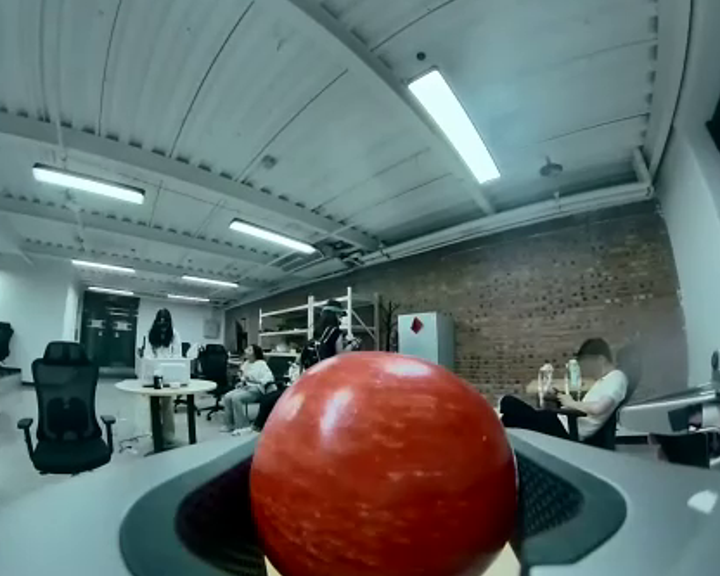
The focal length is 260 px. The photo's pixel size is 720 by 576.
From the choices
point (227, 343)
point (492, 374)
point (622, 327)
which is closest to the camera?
point (622, 327)

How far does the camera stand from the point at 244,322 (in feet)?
18.311

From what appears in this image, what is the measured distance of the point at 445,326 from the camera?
9.827 ft

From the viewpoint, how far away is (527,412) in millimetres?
1441

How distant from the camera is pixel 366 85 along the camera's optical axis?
5.216ft

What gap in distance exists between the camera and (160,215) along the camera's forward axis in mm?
3162

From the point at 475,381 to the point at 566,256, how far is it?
71.64 inches

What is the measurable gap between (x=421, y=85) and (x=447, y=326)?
2.494 m

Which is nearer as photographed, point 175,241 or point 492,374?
point 492,374

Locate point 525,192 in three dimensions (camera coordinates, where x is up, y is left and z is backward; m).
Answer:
(1.158, -1.913, -2.673)

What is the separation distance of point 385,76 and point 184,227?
356.7 cm

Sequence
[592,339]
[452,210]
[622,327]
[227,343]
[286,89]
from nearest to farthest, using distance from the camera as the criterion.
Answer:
[592,339], [286,89], [622,327], [452,210], [227,343]

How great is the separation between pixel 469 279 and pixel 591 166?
190.7cm

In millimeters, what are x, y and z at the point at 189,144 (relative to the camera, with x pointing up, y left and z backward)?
(1309, 1537, -2021)

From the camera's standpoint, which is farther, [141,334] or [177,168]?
[141,334]

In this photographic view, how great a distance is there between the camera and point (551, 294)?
2.467 m

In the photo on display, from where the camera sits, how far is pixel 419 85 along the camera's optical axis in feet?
4.058

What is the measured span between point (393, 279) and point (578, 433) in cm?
313.5

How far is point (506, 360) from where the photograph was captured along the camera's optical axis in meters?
2.686

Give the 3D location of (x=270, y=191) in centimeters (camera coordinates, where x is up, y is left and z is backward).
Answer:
(110.5, 101.2, -285.4)

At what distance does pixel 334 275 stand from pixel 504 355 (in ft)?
10.566

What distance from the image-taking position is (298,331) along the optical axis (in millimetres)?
4358
